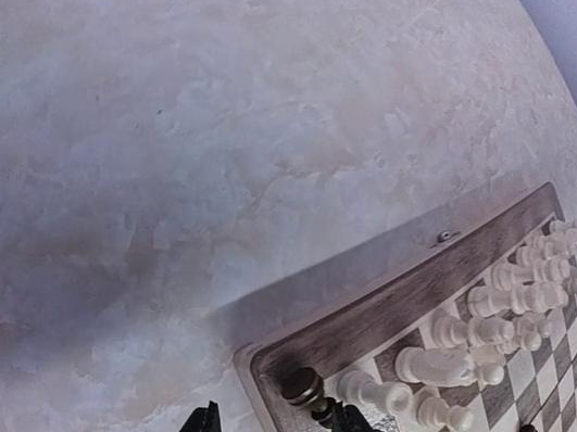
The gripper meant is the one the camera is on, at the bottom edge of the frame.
<question>How far to the left or right of where the gripper is pointing is the board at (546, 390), in inches?</question>
<answer>Right 7.8 inches</answer>
<question>How far must the end effector move forward until its tips are level with the board, in inches?</question>
<answer>3.0 inches</answer>
